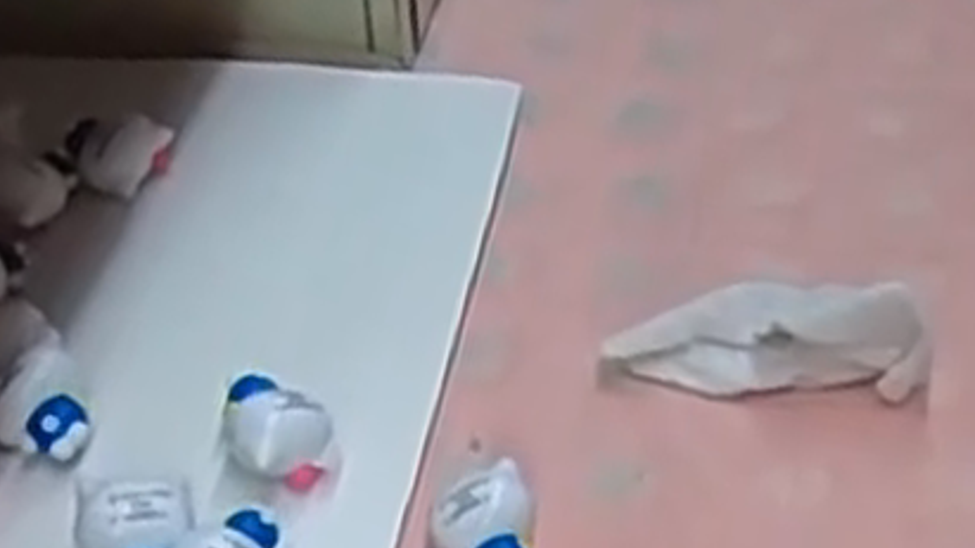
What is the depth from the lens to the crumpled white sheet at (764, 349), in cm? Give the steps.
Edge pixels: (603, 343), (930, 347)
Physical size across the view ≈ 9.2 cm
Size in the image = √((930 − 603)² + (347 − 343)²) = 327 px
Focal length ≈ 1720 px
Depth = focal length × physical size ÷ size in the image = 1720 × 9.2 ÷ 327 = 48.4 cm
